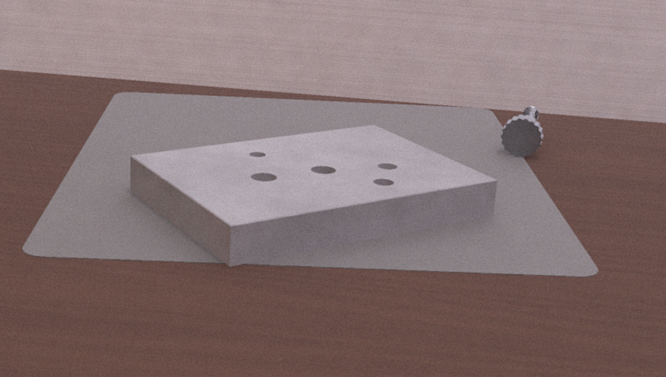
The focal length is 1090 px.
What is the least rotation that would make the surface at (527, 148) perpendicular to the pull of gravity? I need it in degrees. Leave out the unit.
90
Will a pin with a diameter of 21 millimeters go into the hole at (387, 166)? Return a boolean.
False
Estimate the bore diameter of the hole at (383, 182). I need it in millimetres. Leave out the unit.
10
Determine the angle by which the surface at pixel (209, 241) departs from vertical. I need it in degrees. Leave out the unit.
0
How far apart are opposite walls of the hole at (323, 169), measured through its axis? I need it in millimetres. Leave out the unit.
13
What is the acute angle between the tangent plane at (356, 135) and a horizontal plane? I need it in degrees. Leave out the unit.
0
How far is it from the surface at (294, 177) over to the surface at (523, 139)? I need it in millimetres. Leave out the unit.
175
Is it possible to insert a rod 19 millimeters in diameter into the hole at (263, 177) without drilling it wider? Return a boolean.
False
